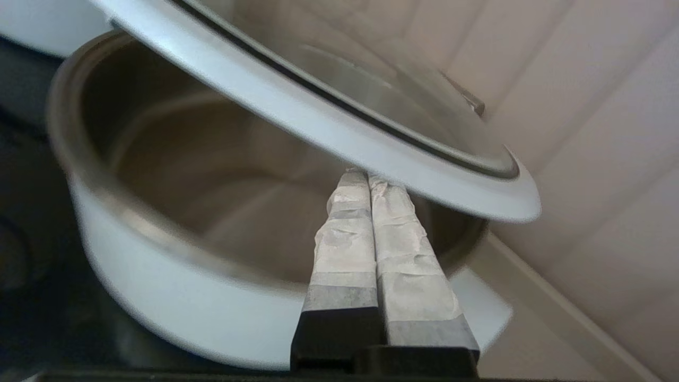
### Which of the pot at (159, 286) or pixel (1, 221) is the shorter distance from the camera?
The pot at (159, 286)

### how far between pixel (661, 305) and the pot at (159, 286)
16.4 inches

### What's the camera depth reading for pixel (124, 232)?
6.1 inches

